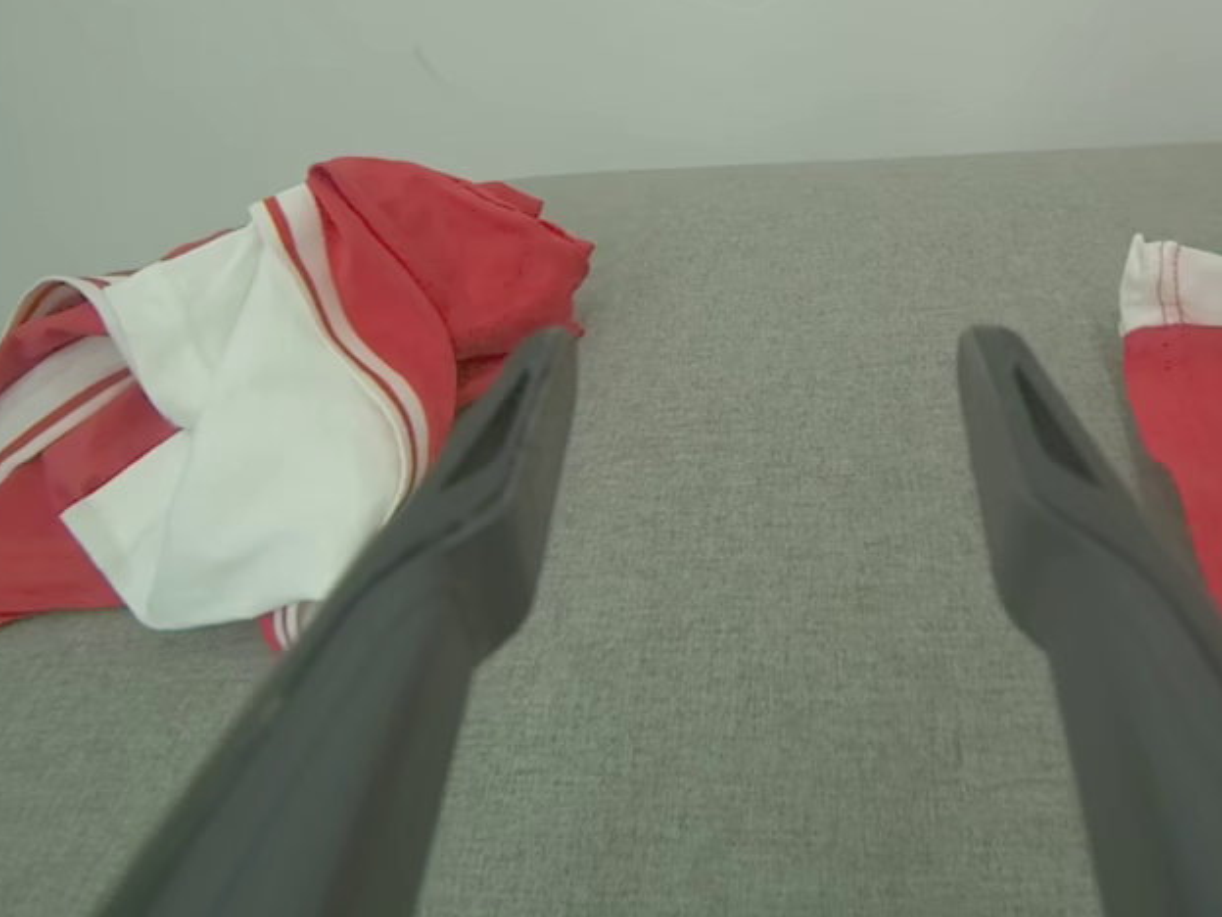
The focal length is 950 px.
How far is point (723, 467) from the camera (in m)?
0.285
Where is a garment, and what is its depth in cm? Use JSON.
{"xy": [183, 443], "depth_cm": 26.1}
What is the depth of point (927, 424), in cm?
29.0
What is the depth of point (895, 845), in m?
0.195
